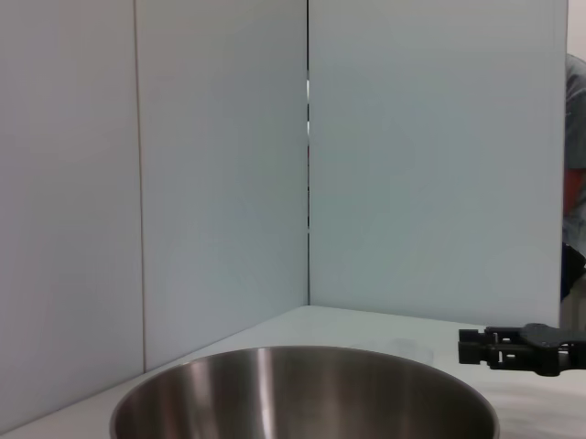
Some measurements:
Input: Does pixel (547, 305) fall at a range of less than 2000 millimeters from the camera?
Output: Yep
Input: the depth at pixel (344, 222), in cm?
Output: About 94.3 centimeters from the camera.
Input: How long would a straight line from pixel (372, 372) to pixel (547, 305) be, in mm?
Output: ~498 millimeters
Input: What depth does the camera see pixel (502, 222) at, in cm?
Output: Estimated at 81.5 centimeters.
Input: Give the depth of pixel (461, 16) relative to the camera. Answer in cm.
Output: 81.9 centimeters.
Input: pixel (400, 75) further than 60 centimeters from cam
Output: Yep
